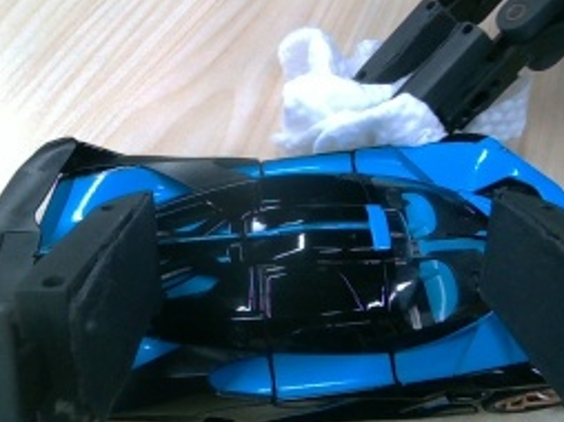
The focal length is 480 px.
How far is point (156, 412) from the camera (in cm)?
8.4
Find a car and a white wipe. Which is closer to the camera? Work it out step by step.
Car: pixel (325, 323), depth ≈ 9.6 cm
White wipe: pixel (345, 114), depth ≈ 13.2 cm
Depths: 9.6 < 13.2
Closer: car
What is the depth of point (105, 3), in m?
0.221
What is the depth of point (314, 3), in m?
0.214
